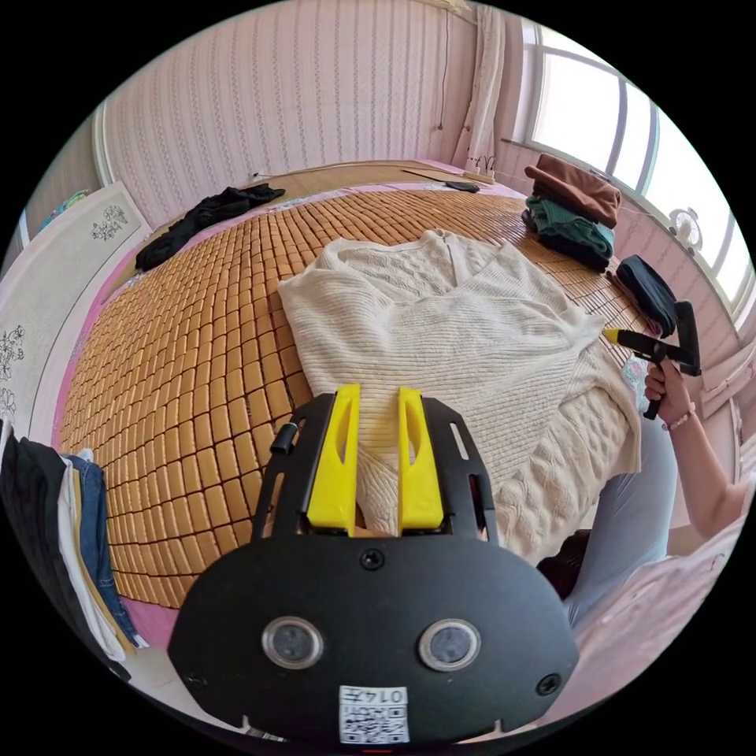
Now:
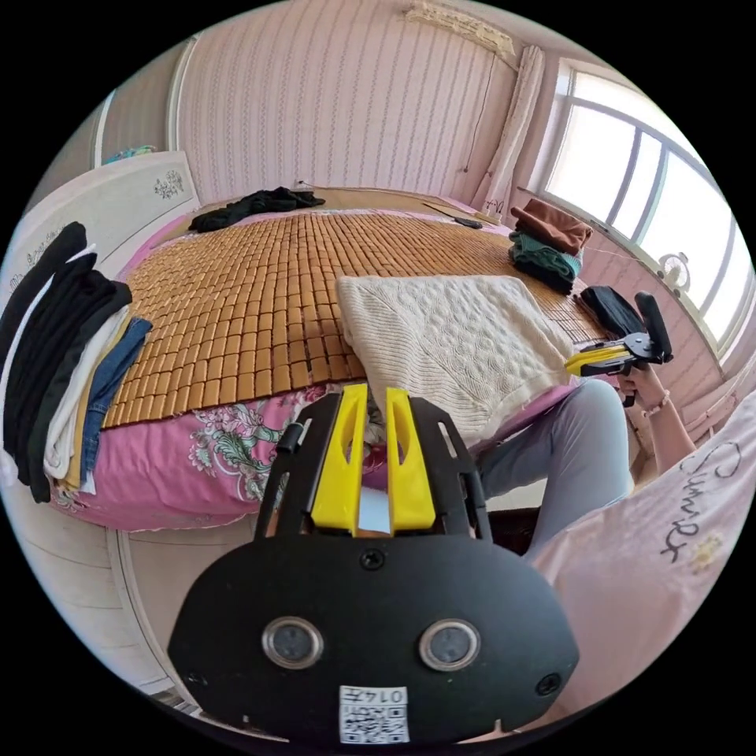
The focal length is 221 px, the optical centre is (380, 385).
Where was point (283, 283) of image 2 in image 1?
[235, 359]
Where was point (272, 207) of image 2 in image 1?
[220, 215]
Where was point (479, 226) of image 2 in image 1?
[475, 189]
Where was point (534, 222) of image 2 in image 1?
[558, 185]
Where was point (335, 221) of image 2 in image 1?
[299, 216]
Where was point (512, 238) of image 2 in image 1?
[530, 204]
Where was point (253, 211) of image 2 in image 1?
[200, 226]
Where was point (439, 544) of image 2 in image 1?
on the gripper
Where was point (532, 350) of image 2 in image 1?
[608, 402]
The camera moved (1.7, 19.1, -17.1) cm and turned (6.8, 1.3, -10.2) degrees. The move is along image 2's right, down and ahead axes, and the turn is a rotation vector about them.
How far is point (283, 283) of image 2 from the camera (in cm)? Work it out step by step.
In image 1: (235, 359)
Lens distortion: too large to triangulate
Depth by eye ≈ 44.2 cm
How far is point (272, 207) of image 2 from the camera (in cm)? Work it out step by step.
In image 1: (220, 215)
Lens distortion: too large to triangulate
Depth by eye ≈ 84.5 cm
